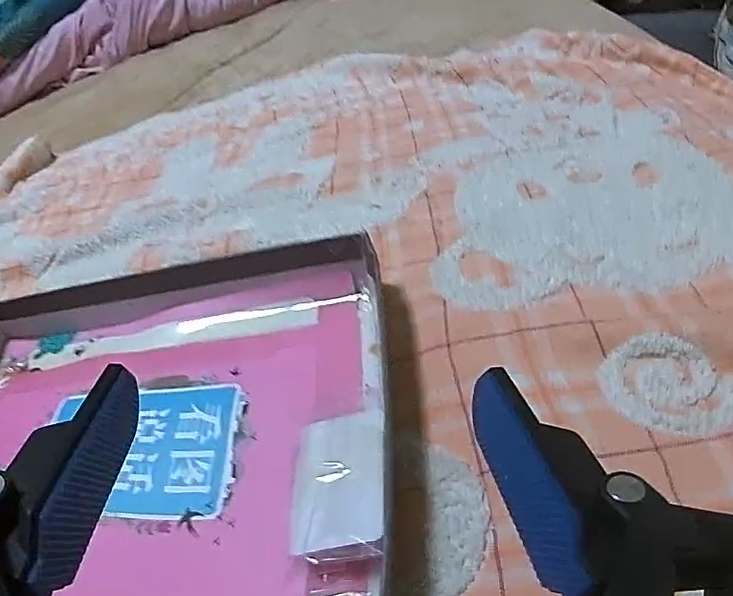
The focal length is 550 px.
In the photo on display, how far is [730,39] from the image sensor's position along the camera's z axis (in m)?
1.05

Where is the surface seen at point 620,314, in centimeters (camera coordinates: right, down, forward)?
(13.7, 1.2, 27.4)

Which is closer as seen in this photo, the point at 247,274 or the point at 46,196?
the point at 247,274

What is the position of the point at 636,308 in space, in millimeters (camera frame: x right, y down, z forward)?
(147, 9, 274)

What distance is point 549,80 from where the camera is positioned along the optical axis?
20.66 inches

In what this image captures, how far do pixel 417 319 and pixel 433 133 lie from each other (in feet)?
0.81

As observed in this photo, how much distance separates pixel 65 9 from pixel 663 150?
151.9cm

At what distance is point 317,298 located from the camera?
34.0 centimetres

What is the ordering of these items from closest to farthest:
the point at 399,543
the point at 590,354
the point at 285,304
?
the point at 399,543 → the point at 590,354 → the point at 285,304

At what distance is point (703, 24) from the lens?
1.18 metres

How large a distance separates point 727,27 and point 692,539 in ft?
5.00

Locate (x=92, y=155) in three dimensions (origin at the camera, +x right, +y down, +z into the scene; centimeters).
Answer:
(-38.5, -19.6, 68.6)

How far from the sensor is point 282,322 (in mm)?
333

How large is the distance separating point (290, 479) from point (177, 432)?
73 millimetres

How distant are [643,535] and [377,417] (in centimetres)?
17.4

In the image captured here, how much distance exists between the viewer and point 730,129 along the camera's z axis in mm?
370

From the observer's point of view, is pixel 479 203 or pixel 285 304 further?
pixel 479 203

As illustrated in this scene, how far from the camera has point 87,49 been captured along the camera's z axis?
1254 mm

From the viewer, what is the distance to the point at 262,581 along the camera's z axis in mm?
208

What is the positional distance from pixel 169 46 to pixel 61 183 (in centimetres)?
85.0

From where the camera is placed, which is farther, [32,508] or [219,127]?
[219,127]

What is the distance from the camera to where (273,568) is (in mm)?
211

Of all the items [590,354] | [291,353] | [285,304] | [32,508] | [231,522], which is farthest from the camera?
[285,304]
